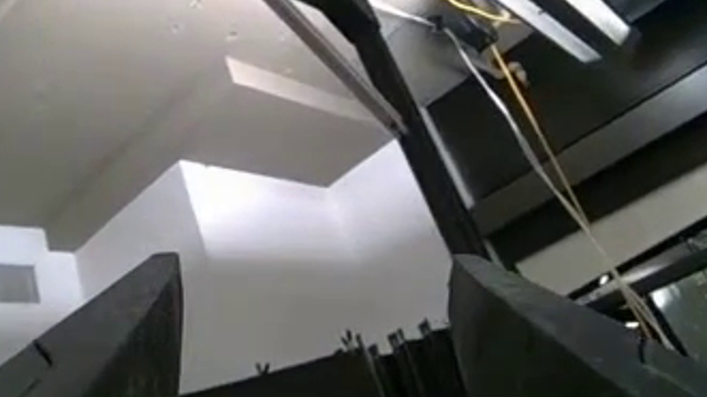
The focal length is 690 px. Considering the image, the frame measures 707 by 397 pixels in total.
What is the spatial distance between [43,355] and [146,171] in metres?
3.692

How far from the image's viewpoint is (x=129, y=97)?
3165 millimetres

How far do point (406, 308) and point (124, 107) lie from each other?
1.746 m

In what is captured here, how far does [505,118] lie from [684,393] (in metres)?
4.018

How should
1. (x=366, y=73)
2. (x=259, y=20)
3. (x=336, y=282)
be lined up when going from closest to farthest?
(x=366, y=73) < (x=259, y=20) < (x=336, y=282)

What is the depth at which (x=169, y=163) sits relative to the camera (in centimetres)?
357.3

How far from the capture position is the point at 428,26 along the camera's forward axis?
355.5 cm

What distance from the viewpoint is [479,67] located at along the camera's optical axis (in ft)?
12.616

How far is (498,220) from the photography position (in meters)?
3.852

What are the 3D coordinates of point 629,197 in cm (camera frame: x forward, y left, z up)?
(369.6, -136.5, 1.2)

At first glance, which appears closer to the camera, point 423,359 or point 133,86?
point 423,359

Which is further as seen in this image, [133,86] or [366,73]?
[133,86]

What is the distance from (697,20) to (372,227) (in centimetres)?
185.6

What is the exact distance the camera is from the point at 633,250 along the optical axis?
3670mm

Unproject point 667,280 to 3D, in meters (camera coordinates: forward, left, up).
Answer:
(3.686, -1.534, -0.401)

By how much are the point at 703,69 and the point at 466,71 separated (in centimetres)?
116.9

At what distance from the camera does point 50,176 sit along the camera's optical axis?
344.9 centimetres

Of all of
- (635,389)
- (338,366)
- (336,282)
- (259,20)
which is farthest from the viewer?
(336,282)

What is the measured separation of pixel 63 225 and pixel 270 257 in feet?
4.188

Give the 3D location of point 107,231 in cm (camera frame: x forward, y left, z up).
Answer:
(381.2, 139.5, -19.0)

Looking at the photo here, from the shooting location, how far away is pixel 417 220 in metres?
3.690

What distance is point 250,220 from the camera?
3668 millimetres

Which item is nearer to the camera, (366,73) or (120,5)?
(366,73)
